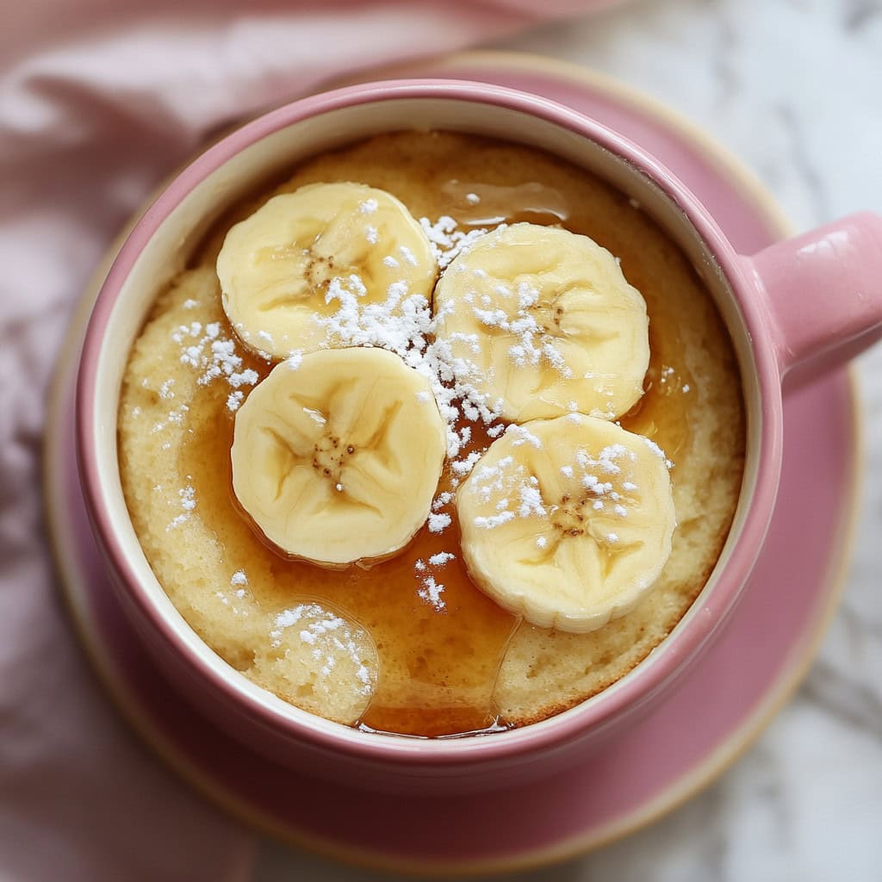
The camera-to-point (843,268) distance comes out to 25cm.
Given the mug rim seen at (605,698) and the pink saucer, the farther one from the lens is the pink saucer.
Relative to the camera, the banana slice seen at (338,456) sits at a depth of 25cm.
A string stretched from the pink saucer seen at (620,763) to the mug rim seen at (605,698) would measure 5cm.
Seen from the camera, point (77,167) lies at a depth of 31cm.
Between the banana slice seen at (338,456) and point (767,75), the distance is 13cm.
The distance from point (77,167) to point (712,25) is 13cm.
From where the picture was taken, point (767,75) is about 33cm away.
